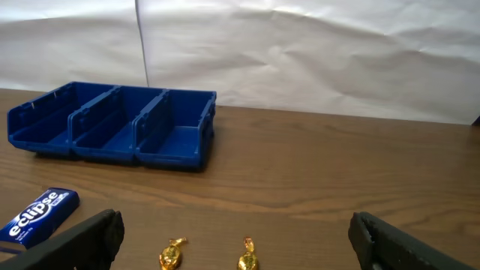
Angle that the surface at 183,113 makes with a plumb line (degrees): 7
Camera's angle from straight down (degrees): 60
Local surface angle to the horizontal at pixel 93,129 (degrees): 86
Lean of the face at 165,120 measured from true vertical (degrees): 2
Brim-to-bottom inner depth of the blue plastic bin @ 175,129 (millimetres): 78
